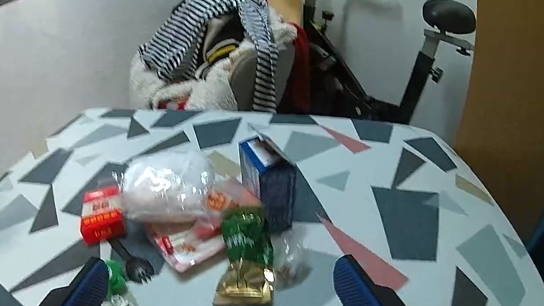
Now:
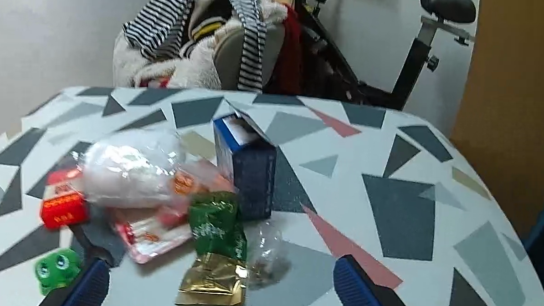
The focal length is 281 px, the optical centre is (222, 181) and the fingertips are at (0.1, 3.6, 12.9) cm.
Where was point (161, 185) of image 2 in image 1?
[196, 201]
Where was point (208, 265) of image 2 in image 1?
[241, 270]
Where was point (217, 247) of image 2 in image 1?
[248, 254]
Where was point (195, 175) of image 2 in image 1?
[226, 193]
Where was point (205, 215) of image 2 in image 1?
[236, 227]
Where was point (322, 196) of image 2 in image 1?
[336, 207]
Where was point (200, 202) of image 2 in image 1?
[231, 216]
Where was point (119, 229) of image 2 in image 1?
[157, 241]
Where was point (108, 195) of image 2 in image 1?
[148, 211]
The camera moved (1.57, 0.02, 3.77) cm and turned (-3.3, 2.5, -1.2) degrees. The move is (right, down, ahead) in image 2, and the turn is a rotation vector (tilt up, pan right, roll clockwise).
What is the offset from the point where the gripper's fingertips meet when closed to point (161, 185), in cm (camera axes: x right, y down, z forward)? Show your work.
Same point in image 1: (196, 201)
Lens distortion: small
With the camera's turn undone = (196, 201) rotated by (3.3, -2.5, 1.2) degrees = (183, 184)
Shift in x = 183 - 161 = 22 px
Pixels from centre = 183 - 222 = -39 px
Depth = (focal length × move right - pixels from centre × move ahead) / shift = (281 × 1.57 - (-39) × 3.77) / 22 = (441.17 - (-147.03)) / 22 = 588.2 / 22 = 26.7 cm
Right of the camera = (x - centre x) × depth / focal length = (161 - 222) × 26.7 / 281 = -5.8 cm
Down from the camera = (y - centre y) × depth / focal length = (185 - 181) × 26.7 / 281 = 0.4 cm
From the fingertips = (right, down, depth) - fingertips = (-5.8, 0.4, 26.7) - (0.1, 3.6, 12.9) = (-5.9, -3.2, 13.8) cm
Between the fingers? no
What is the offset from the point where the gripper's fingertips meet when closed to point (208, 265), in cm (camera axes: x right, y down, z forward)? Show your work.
Same point in image 1: (241, 270)
Lens distortion: small
With the camera's turn undone = (241, 270) rotated by (3.3, -2.5, 1.2) degrees = (227, 253)
Shift in x = 227 - 208 = 19 px
Pixels from centre = 227 - 222 = 5 px
Depth = (focal length × move right - pixels from centre × move ahead) / shift = (281 × 1.57 - 5 × 3.77) / 19 = (441.17 - 18.85) / 19 = 422.32 / 19 = 22.2 cm
Right of the camera ≈ -1.1 cm
Down from the camera ≈ 6.8 cm
From the fingertips = (right, down, depth) - fingertips = (-1.1, 6.8, 22.2) - (0.1, 3.6, 12.9) = (-1.2, 3.2, 9.3) cm
Between the fingers? no
